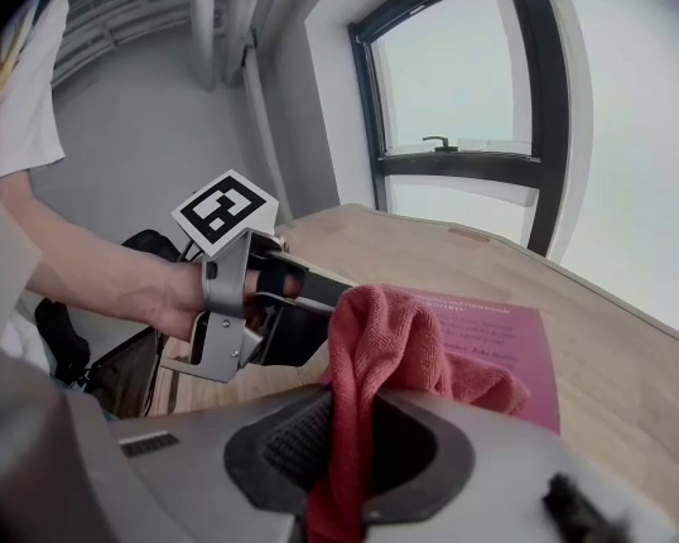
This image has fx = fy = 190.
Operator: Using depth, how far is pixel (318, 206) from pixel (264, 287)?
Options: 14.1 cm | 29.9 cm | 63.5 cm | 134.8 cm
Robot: 134.8 cm
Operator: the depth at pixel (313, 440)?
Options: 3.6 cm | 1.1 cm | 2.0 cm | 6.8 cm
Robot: 6.8 cm
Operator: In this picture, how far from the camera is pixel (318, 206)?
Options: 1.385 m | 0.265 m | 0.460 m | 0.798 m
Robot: 1.385 m
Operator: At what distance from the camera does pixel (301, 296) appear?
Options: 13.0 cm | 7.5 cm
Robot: 13.0 cm
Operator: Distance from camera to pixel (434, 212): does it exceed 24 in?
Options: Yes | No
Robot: Yes
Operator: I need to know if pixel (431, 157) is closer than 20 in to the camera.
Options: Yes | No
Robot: No
